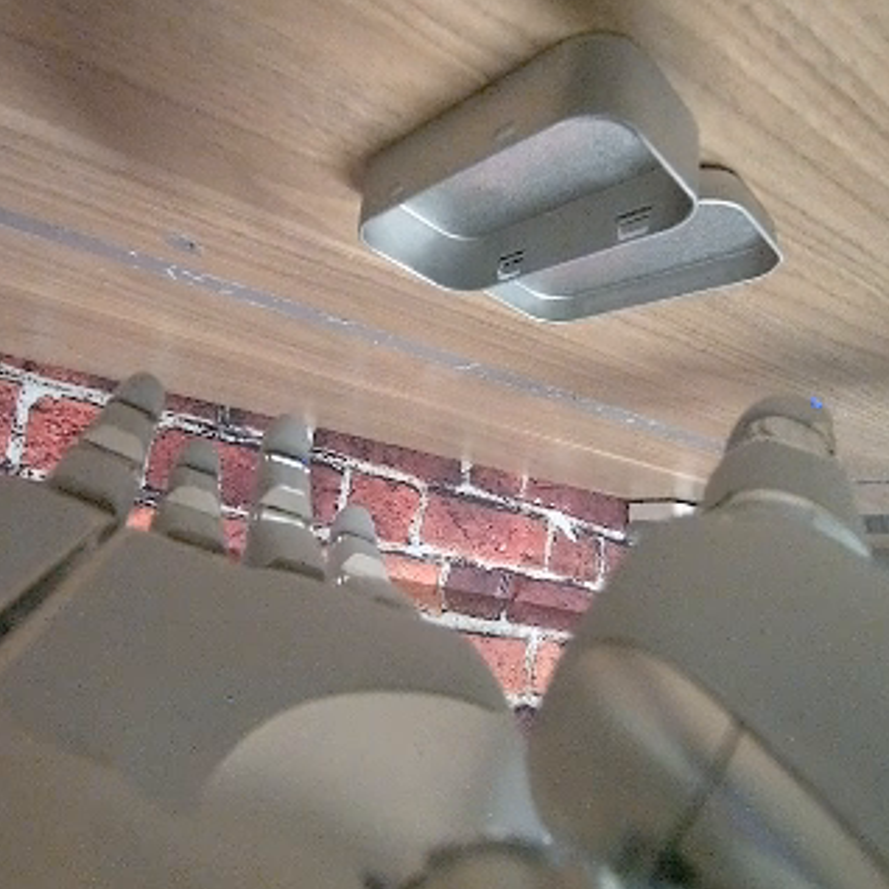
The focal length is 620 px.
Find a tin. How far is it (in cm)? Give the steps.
Pixel: (574, 185)
Opposite edges: (384, 250), (679, 103)
Size in pixels = sqrt((679 - 384)^2 + (250 - 103)^2) = 330 px
Real size ≈ 9.8 cm
Depth = focal length * real size / size in pixels = 620 * 9.8 / 330 = 18.4 cm
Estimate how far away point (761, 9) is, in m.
0.14
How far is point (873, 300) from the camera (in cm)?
25.0
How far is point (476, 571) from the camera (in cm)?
71.2
